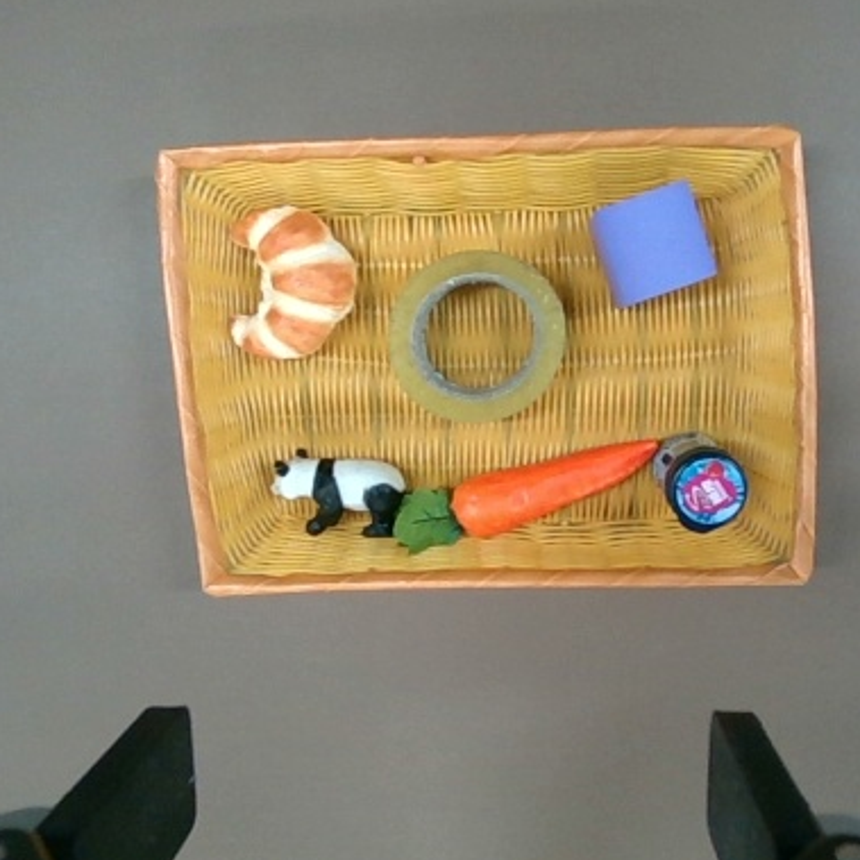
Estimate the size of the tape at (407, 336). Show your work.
Real size ≈ 11.1 cm
Opposite edges: (391, 341), (565, 330)
Size in pixels = √((565 - 391)² + (341 - 330)²) = 174 px
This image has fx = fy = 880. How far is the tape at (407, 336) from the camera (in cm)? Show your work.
Depth = focal length · real size / size in pixels = 880 · 11.1 / 174 = 56.1 cm
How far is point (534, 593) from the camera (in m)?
0.630
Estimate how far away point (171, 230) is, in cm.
54.4
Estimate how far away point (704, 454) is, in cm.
53.2
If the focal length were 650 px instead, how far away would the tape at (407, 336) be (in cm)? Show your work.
Depth = focal length · real size / size in pixels = 650 · 11.1 / 174 = 41.5 cm
